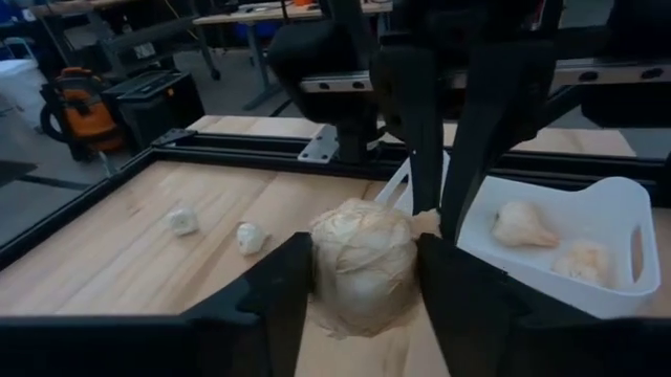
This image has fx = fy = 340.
Q1. Compute the depth of the spot at column 552, row 37 in camera coordinates. (in m)
A1. 0.14 m

Q2. For this image, determine the depth of the spot at column 222, row 113. (in m)
A2. 2.78 m

Q3. If you stretched a string from the spot at column 89, row 207 straight to the spot at column 38, row 83, how long would it be, in m?
A3. 3.19 m

Q4. Answer this for the image: the spot at column 38, row 83 closer to the camera than the spot at column 89, row 207?
A4. no

Q5. distance the spot at column 81, row 92 and the spot at column 104, row 119
(in m)
A5. 0.27 m

Q6. Tell me the distance between the camera and the spot at column 81, row 92. (in m)
A6. 2.35 m

Q7. What is the depth value of the spot at column 104, row 119, in m?
A7. 2.32 m

